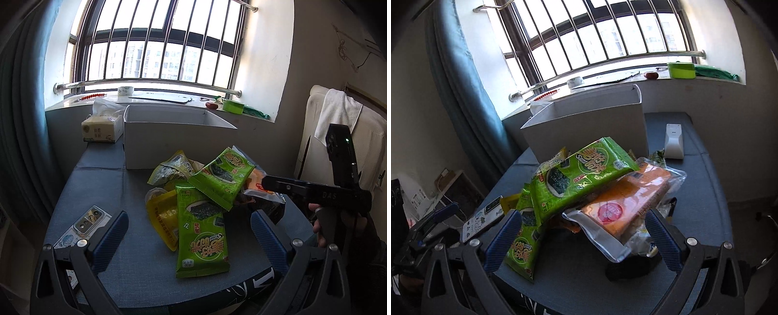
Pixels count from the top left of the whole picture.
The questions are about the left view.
<question>Tell me how wide the yellow packet at pixel (163, 218) is. Answer in centimeters. Digits only.</question>
<answer>4.0</answer>
<question>which one is more distant the yellow packet at pixel (163, 218) or the table at pixel (102, 189)</question>
<answer>table</answer>
<question>Need depth of the white box at pixel (169, 145) from the camera. Answer in centimeters. Digits only.</question>
<answer>34.4</answer>
